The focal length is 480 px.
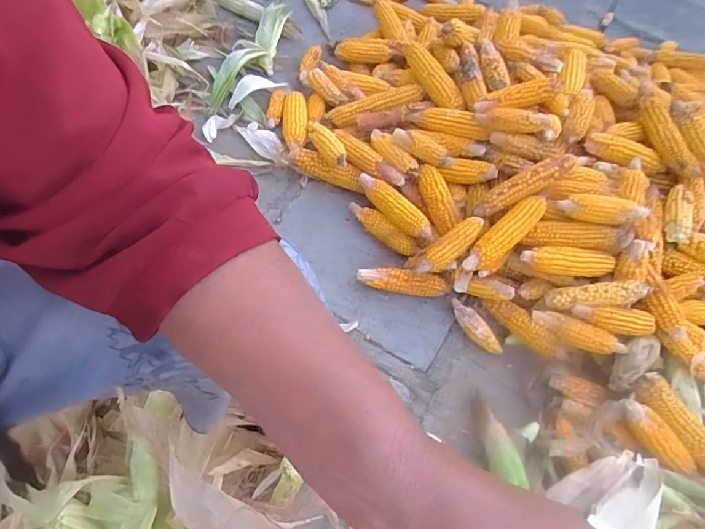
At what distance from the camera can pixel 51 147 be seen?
0.190 m

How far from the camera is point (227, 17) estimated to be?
3.670 feet

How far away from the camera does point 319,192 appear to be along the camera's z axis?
954 millimetres

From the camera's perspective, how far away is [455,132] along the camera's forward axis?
924 mm

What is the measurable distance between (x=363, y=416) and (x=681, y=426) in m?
0.819

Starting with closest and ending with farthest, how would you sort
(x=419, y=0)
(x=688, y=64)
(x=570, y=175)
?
(x=570, y=175) → (x=419, y=0) → (x=688, y=64)

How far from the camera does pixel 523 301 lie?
0.886 metres

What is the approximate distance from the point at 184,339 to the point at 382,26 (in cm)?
114.0

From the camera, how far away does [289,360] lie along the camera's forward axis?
21.1cm

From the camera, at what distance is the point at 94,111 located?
197 mm

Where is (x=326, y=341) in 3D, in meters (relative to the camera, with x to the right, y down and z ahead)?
(-0.012, 0.036, 0.221)

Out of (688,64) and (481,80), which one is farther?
(688,64)

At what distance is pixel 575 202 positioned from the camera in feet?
2.792

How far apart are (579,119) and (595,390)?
0.496 meters

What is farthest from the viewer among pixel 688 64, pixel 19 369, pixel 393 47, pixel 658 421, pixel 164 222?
pixel 688 64

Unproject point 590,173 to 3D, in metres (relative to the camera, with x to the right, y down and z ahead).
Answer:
(0.434, -0.166, 0.924)

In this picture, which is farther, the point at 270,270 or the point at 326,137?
the point at 326,137

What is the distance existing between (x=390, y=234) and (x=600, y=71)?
0.636 m

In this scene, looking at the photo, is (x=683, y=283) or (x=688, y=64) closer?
(x=683, y=283)

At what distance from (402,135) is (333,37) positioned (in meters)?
0.414

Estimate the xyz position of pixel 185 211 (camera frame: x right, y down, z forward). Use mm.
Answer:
(-82, -26, 227)

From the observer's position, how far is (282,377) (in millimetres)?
213

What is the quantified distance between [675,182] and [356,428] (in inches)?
41.34
